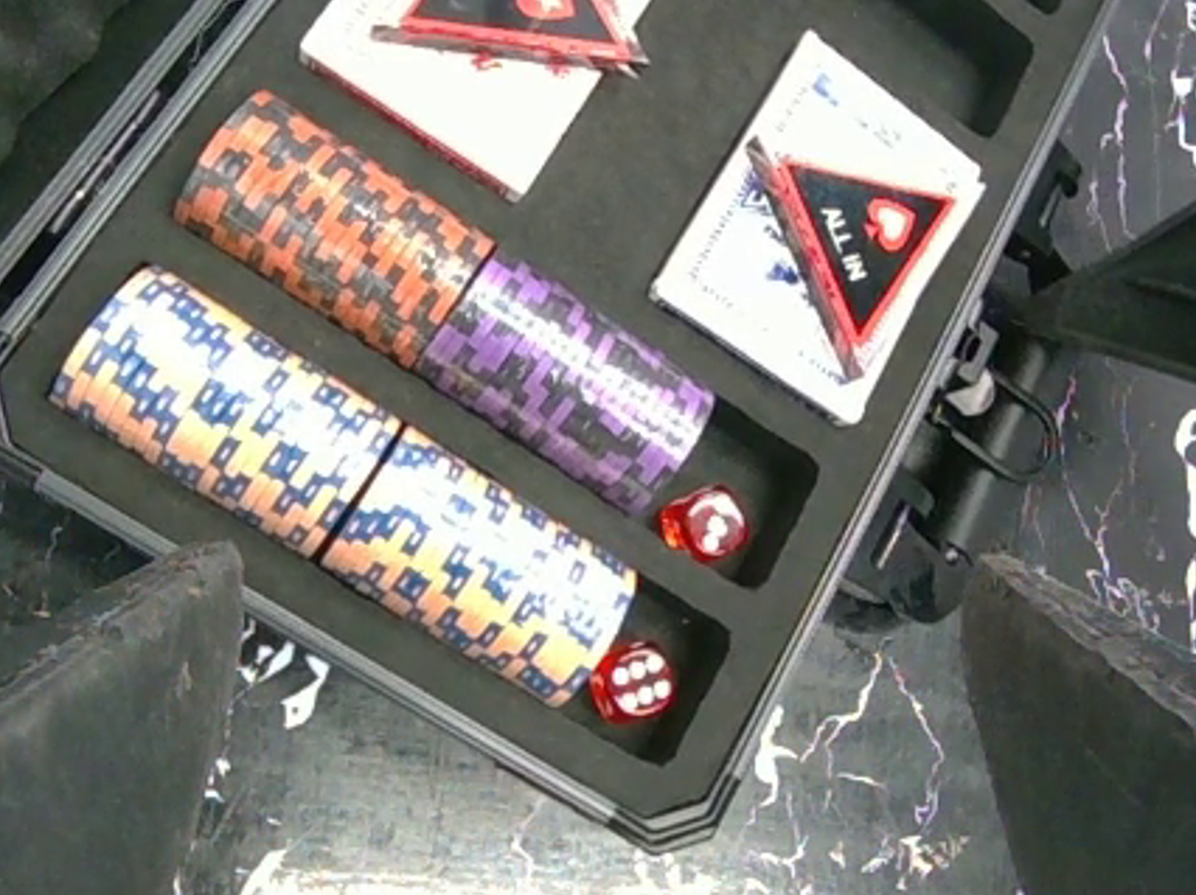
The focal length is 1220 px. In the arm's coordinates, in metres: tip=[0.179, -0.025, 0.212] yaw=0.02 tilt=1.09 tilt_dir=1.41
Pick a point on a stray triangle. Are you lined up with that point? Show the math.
Stray triangle: pixel (509, 1)
Where the gripper would land, going straight down: (405, 611)
Error right in the picture ≈ 0.021 m
Error up in the picture ≈ 0.156 m
Picture right, in the arm's axes = (cos(yaw), sin(yaw)) = (cos(0.02), sin(0.02)) = (1.000, 0.020)
Picture up, in the arm's axes = (-sin(yaw), cos(yaw)) = (-0.020, 1.000)
Move = error right × picture right + error up × picture up = 0.021 × (1.000, 0.020) + 0.156 × (-0.020, 1.000) = (0.018, 0.156) m
Goal = tip + move = (0.179, -0.025) + (0.018, 0.156) = (0.197, 0.131) m
Distance to move = √(0.018² + 0.156²) = 0.157 m
Lined up (within 0.02 m)? 0.157 ≥ 0.02, so no
